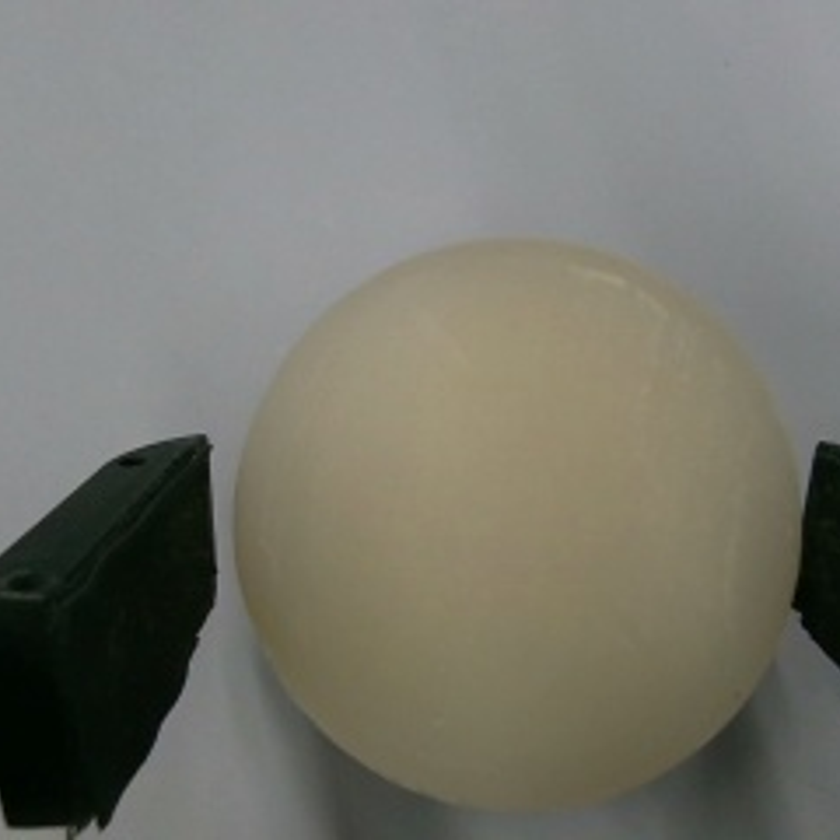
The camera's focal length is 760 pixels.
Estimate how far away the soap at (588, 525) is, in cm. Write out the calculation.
Real size: about 5.9 cm
Edges: (236, 525), (799, 525)
Size in pixels = 799 - 236 = 563 px
Distance = focal length * real size / size in pixels = 760 * 5.9 / 563 = 8.0 cm
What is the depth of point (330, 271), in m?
0.124
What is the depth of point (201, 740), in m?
0.111
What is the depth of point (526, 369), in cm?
8.4
